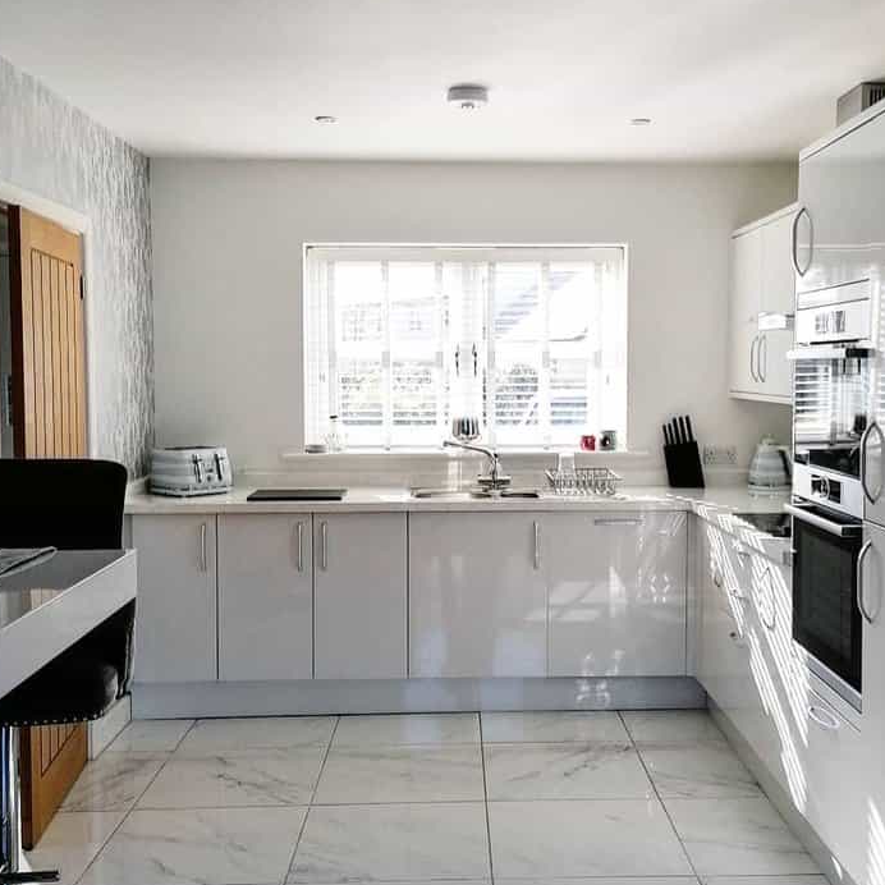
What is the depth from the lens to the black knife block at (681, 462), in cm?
491.8
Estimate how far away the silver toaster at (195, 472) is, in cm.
449.6
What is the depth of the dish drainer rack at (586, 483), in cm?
472.7
